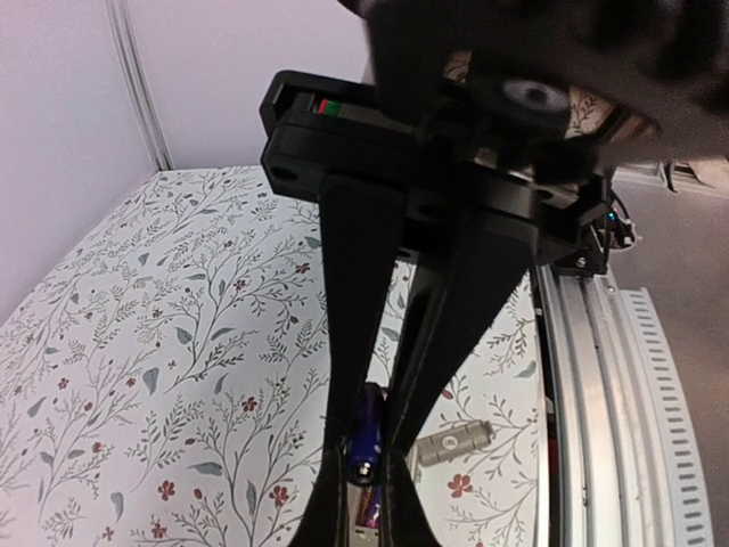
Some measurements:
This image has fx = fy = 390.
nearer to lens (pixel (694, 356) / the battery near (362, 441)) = battery near (362, 441)
